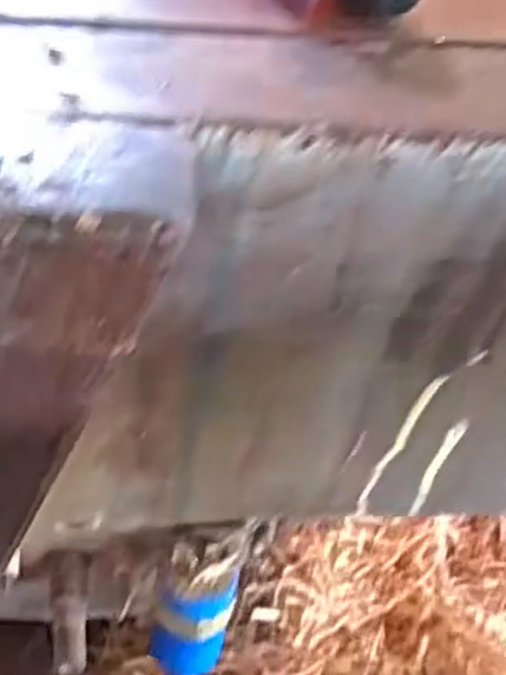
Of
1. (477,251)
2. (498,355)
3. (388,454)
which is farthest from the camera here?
(388,454)

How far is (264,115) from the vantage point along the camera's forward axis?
0.236 m

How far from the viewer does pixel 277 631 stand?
1.932 feet

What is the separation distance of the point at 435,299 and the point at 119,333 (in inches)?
4.89

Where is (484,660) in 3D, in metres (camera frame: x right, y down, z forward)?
(0.165, 0.231, 0.592)

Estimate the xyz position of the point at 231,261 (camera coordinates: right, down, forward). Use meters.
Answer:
(-0.007, -0.024, 0.267)

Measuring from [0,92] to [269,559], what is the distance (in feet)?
1.506

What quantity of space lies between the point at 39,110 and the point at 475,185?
0.431ft

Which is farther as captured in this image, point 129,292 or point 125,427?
point 125,427

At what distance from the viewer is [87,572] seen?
20.78 inches

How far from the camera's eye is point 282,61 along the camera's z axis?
0.852ft

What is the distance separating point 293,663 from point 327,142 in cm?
44.6

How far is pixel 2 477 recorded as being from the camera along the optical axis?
0.253 meters

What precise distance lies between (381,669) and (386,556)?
90mm

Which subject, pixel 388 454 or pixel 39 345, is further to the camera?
pixel 388 454

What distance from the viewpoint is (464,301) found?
0.976ft

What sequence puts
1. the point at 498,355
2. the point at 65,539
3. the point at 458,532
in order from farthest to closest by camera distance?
the point at 458,532
the point at 65,539
the point at 498,355

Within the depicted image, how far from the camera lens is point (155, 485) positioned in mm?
352

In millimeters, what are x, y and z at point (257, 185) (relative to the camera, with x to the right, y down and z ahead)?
(1, -44, 249)

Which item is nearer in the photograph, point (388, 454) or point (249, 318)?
point (249, 318)

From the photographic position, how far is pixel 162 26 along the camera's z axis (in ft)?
0.883

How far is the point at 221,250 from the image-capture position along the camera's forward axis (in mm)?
263

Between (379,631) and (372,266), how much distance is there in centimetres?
40.5
